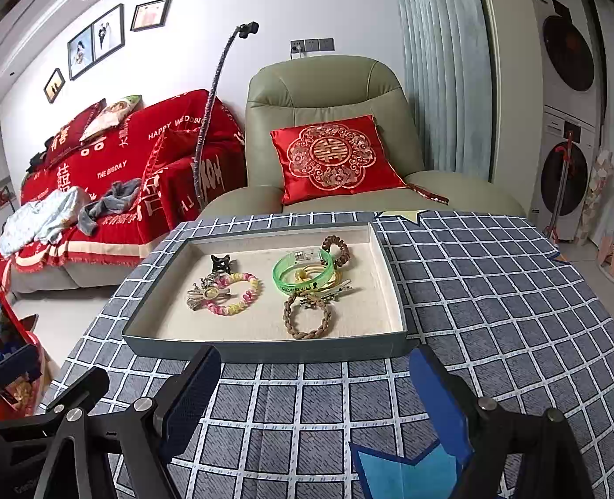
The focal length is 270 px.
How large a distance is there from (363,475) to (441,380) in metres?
0.128

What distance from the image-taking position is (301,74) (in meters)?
1.032

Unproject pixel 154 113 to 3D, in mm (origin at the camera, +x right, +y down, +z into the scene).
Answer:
(-926, -857, 1313)

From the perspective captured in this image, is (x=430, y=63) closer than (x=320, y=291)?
No

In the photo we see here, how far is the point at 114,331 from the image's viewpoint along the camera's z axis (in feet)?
0.946

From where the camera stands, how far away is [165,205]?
0.853m

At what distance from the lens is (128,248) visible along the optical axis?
3.136 feet

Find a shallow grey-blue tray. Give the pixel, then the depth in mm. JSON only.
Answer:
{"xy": [242, 348], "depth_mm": 219}

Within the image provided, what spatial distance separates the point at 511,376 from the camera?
6.86 inches

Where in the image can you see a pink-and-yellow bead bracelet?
(244, 304)

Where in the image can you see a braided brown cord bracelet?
(303,330)

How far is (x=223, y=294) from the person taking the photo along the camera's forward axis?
31.5 cm

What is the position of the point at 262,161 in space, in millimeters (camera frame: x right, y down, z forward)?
(-188, -374, 1089)

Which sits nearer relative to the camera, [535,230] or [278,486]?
[278,486]

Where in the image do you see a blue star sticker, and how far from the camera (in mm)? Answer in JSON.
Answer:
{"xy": [402, 482], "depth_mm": 125}

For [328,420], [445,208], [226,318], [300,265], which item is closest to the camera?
[328,420]

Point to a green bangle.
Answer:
(284, 282)

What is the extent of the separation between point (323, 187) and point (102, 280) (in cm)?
118.7

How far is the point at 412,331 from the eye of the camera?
0.246m

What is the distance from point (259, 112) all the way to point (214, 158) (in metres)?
0.301

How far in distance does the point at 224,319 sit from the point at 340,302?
13.1 cm

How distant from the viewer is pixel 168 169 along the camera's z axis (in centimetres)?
84.5
